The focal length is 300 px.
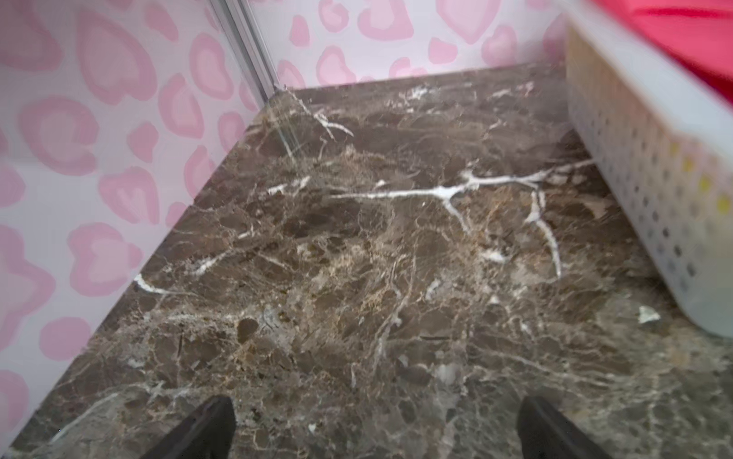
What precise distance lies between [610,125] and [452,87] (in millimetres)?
196

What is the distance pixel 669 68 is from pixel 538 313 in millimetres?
119

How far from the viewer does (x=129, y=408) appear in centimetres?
18.7

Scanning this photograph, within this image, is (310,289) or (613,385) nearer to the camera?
(613,385)

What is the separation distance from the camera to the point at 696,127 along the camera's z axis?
98 millimetres

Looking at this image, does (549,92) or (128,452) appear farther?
(549,92)

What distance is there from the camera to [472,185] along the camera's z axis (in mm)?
246

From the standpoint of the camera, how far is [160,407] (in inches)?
7.19

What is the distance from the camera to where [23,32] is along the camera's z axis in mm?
254

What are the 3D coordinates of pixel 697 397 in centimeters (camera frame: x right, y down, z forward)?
(15.2, 7.2, 13.1)

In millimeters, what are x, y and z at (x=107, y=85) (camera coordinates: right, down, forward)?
(-253, -131, 310)

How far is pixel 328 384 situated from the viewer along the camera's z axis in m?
0.17

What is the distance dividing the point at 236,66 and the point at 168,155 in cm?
15.9

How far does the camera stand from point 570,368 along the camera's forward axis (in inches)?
5.91

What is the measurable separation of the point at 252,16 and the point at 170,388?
40.5cm

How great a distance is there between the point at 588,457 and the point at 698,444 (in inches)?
4.47

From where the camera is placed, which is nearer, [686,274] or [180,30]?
[686,274]

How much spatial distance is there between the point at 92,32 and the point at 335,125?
23.5 centimetres

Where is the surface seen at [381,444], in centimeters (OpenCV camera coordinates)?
(0.8, 10.0, 14.7)

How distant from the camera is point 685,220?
13.2cm

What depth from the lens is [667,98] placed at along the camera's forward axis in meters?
0.11

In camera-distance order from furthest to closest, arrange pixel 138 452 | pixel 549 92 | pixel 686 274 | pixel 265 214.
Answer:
pixel 549 92
pixel 265 214
pixel 138 452
pixel 686 274

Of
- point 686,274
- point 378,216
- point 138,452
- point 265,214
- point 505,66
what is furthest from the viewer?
point 505,66
